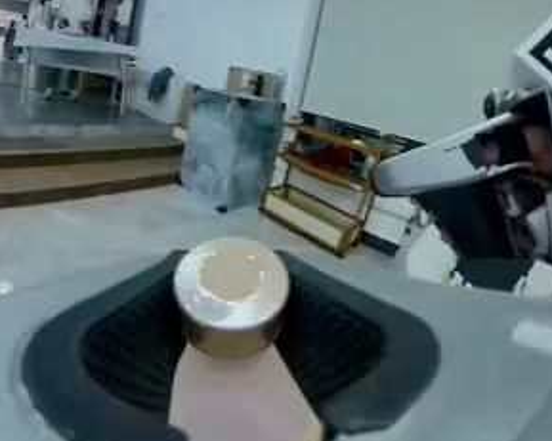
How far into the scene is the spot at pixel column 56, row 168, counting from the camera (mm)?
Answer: The spot at pixel column 56, row 168 has a depth from the camera of 1593 millimeters.
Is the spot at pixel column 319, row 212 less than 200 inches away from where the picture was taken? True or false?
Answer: true
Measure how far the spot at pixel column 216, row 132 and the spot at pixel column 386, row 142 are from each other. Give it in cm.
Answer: From the spot at pixel column 216, row 132 to the spot at pixel column 386, row 142 it is 111.5 centimeters.
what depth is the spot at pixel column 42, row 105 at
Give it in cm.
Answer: The distance between the lens and the spot at pixel column 42, row 105 is 207.0 centimeters.
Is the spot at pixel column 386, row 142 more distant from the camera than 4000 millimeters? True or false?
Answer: false
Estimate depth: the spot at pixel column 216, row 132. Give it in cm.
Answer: The spot at pixel column 216, row 132 appears at a camera distance of 184.0 centimeters.
